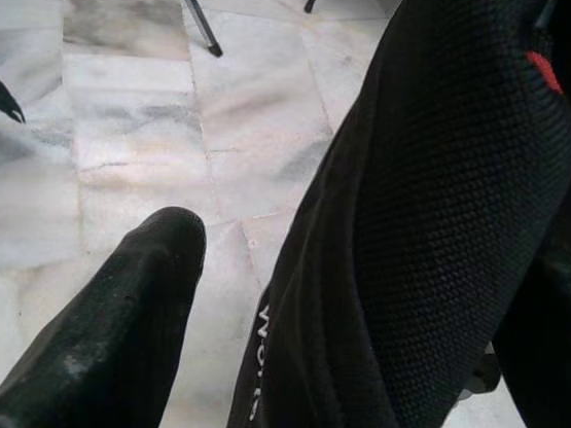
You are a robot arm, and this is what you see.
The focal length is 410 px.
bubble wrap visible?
No.

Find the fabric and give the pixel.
(437, 224)

